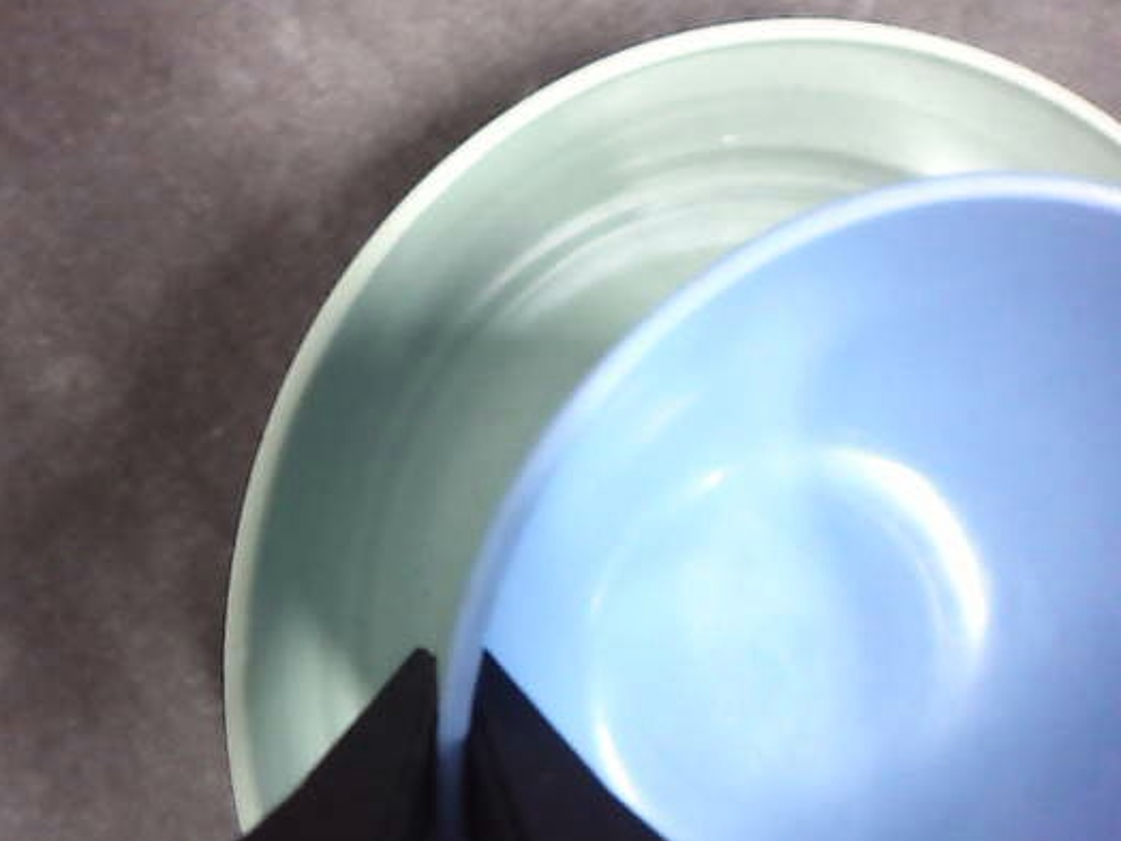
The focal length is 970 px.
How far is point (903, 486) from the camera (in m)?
0.16
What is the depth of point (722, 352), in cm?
13.4
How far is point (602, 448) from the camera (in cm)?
13.8
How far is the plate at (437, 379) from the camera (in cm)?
15.7
